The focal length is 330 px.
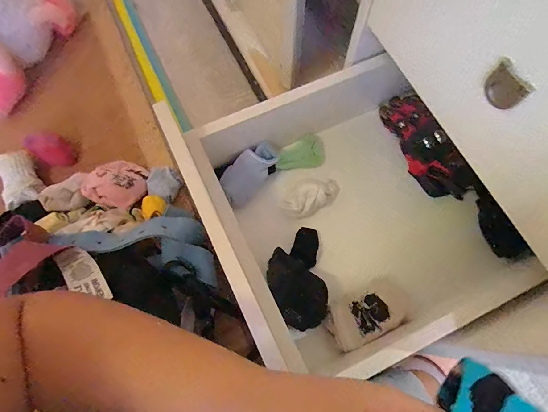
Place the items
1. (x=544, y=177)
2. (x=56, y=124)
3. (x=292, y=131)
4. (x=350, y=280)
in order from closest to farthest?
1. (x=544, y=177)
2. (x=350, y=280)
3. (x=292, y=131)
4. (x=56, y=124)

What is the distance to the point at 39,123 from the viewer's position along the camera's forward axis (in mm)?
715

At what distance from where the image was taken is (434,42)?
0.388 metres

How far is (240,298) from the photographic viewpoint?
336 mm

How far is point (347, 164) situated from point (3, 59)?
0.649 m

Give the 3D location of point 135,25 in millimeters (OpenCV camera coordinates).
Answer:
(-281, -365, 688)

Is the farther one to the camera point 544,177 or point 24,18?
point 24,18

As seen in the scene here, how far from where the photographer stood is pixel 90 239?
467 millimetres

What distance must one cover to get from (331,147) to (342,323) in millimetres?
296

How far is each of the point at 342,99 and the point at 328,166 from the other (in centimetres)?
11.5

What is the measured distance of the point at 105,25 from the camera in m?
0.753

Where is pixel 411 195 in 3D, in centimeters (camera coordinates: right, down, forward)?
(24.0, -1.8, 56.9)

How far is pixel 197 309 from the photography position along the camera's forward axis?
45.6cm

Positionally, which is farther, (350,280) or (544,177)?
(350,280)

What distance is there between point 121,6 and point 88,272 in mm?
566

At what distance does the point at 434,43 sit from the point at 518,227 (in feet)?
0.756

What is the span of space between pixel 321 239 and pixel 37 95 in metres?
0.637

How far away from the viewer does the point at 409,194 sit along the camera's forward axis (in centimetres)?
56.8

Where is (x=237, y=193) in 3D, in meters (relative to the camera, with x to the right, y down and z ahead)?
(-0.055, -0.019, 0.508)

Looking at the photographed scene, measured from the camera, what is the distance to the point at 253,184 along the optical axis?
1.700 feet

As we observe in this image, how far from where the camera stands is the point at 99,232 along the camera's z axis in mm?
475

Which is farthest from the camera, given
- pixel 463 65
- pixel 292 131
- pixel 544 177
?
pixel 292 131
